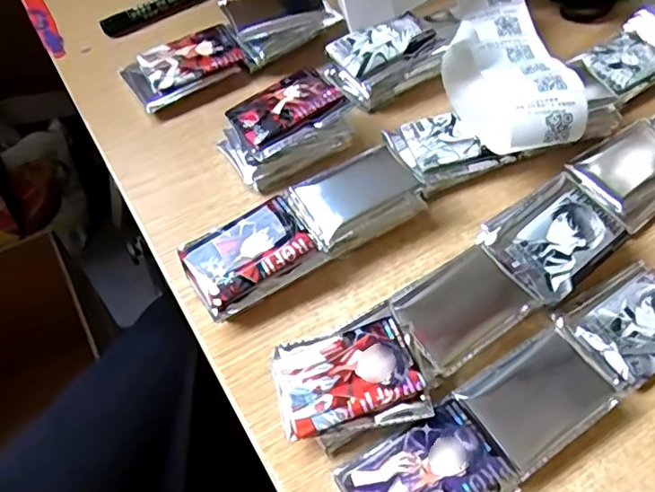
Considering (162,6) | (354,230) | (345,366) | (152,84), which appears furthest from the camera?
(162,6)

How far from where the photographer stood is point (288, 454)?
1.184 feet

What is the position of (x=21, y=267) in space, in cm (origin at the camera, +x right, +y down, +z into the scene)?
(-41.1, 2.8, 79.0)

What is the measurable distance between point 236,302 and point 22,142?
652 millimetres

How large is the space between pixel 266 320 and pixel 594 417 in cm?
21.8

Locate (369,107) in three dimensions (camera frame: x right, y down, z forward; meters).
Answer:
(0.035, -0.118, 0.499)

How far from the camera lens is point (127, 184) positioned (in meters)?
0.45

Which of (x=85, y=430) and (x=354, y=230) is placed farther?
(x=85, y=430)

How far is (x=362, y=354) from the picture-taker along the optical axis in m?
0.37

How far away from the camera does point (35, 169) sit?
92.0 centimetres

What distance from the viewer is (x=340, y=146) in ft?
1.53

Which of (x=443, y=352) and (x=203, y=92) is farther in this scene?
(x=203, y=92)

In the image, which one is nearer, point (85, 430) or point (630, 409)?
point (630, 409)

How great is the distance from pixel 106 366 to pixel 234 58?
30.1 centimetres

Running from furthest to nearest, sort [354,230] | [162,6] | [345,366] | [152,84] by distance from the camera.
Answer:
[162,6] → [152,84] → [354,230] → [345,366]

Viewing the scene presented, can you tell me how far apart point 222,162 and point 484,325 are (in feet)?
0.78

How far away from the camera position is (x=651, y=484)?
358 mm

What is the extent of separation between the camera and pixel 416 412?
35.3cm

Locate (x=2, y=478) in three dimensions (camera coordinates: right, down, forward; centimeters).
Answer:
(-26.6, 19.1, 48.1)

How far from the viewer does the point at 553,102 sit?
1.427 ft

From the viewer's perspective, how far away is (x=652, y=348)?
0.39m

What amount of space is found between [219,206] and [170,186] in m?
0.04

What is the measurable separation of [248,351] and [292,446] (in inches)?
2.73
